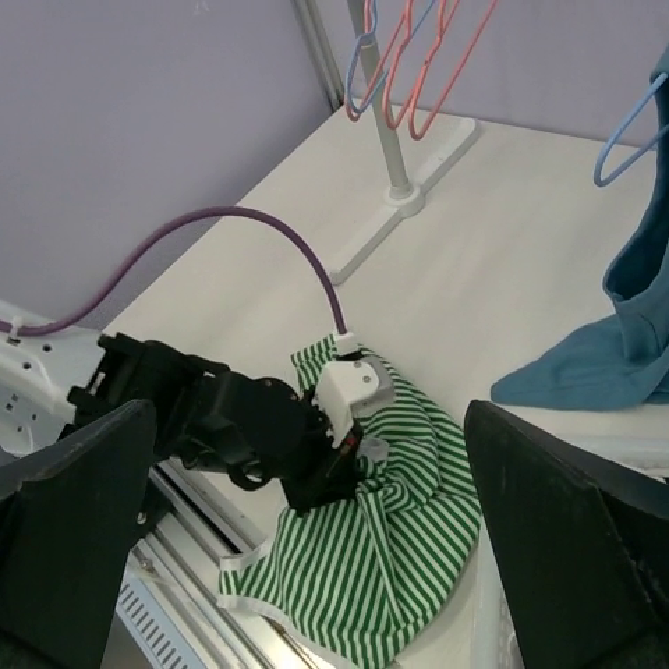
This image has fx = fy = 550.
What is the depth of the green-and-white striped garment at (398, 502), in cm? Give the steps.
Actual size ≈ 26.0 cm
Endpoints: (294, 633), (458, 427)
Size in the image = √((458 - 294)² + (633 - 427)²) = 263 px
Depth = focal length · actual size / size in the image = 550 · 26.0 / 263 = 54.4 cm
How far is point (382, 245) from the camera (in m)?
0.791
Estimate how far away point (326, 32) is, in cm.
98.1
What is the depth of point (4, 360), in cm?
37.2
